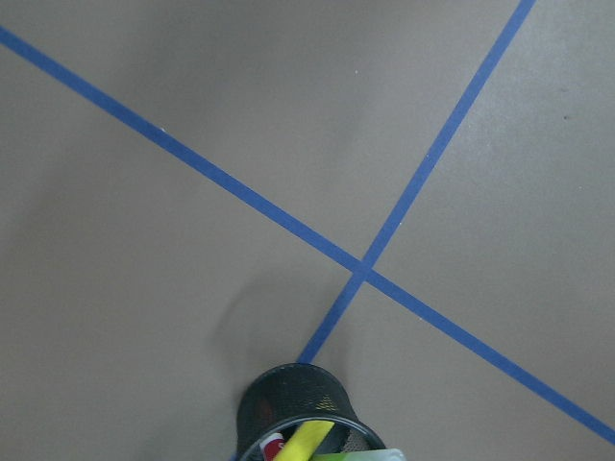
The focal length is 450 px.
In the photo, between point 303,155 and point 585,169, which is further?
point 585,169

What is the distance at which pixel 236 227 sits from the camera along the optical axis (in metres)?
0.313

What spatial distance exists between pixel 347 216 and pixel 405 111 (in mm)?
88

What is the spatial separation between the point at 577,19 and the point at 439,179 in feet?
0.551

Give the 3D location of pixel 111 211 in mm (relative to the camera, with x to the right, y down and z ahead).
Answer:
(-133, -14, 303)

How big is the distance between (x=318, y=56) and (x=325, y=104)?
0.034m

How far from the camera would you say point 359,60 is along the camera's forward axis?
323mm

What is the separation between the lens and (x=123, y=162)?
0.303 metres

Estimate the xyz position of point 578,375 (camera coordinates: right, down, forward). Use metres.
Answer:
(0.211, 0.111, 0.346)

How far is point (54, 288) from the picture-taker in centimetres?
29.8

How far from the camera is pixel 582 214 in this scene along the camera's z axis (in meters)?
0.345

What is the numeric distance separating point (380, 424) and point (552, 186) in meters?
0.222

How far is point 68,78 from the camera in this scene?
29.9 cm

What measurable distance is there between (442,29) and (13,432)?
412 mm

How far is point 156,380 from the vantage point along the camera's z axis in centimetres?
30.7

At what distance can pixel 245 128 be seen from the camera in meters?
0.313

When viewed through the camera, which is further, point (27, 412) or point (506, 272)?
point (506, 272)

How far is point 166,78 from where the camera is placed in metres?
0.306

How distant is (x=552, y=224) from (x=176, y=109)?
0.291 m

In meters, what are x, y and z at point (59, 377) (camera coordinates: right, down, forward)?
(-0.167, 0.098, 0.299)

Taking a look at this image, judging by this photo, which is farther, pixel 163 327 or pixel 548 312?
pixel 548 312
